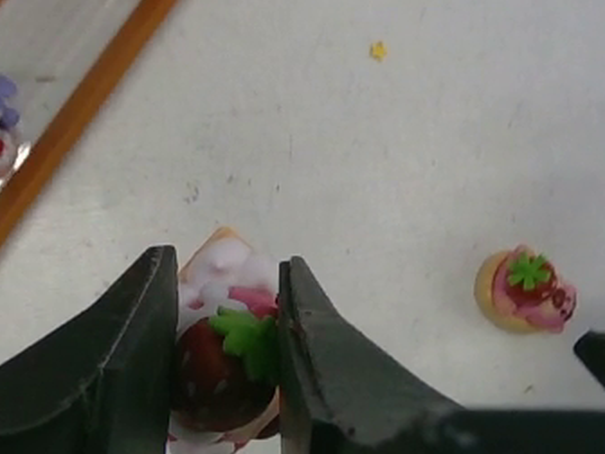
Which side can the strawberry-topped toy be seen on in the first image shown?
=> Right.
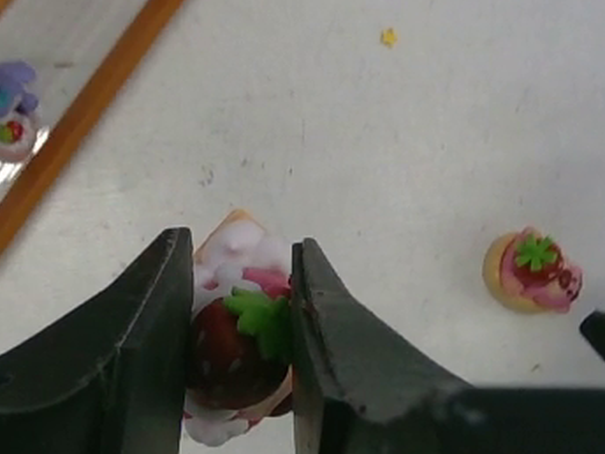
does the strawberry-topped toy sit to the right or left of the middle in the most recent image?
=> Right.
